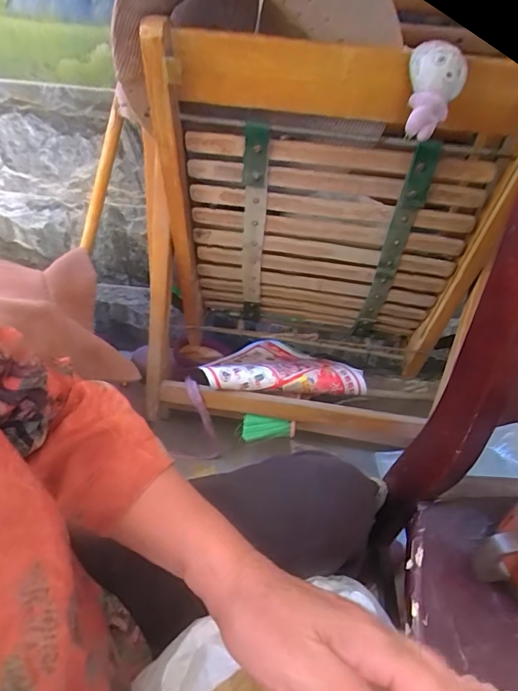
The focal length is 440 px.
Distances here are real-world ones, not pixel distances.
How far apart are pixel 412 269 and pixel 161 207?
402 mm

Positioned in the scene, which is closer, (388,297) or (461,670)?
(461,670)

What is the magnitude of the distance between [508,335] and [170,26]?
0.497 meters

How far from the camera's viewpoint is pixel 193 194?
66.5 cm

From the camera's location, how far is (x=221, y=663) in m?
0.363

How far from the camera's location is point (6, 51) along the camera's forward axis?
0.683 meters

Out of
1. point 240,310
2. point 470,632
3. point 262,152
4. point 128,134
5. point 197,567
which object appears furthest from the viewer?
point 240,310

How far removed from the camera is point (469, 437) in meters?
0.355

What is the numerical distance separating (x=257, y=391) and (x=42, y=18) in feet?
2.215

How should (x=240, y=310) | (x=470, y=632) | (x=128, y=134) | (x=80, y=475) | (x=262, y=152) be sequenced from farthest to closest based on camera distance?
1. (x=240, y=310)
2. (x=128, y=134)
3. (x=262, y=152)
4. (x=470, y=632)
5. (x=80, y=475)

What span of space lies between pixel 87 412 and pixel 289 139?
0.451 meters

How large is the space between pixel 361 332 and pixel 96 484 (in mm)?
693

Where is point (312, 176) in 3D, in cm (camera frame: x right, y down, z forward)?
(7.5, -23.8, 62.0)

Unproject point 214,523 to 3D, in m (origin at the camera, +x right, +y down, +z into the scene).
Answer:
(-0.028, 0.110, 0.272)

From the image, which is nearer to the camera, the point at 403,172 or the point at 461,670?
the point at 461,670

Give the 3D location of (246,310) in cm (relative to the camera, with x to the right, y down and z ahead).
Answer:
(-2.4, -6.9, 86.3)

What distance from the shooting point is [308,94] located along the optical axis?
1.825 feet

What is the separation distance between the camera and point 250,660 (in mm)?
218

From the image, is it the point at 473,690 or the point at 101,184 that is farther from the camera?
the point at 101,184

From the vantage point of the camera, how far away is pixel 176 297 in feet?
2.829

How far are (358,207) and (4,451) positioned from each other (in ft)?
1.903

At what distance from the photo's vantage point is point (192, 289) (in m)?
0.792

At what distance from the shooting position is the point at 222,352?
1.026m
